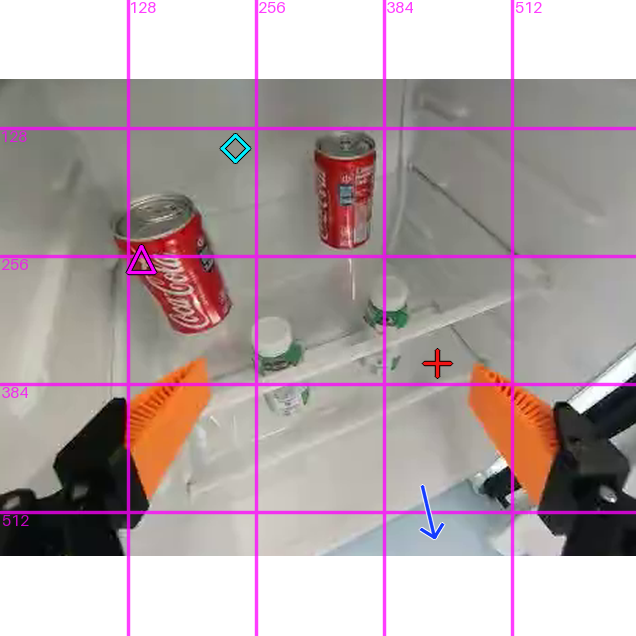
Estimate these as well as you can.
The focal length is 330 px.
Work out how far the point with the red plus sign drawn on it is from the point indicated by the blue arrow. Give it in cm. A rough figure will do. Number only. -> 27
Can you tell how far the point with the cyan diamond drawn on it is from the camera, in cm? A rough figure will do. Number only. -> 37
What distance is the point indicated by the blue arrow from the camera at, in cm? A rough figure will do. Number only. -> 51
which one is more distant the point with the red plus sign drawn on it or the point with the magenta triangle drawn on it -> point with the red plus sign drawn on it
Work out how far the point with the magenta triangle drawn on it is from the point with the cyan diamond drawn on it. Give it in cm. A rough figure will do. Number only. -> 22
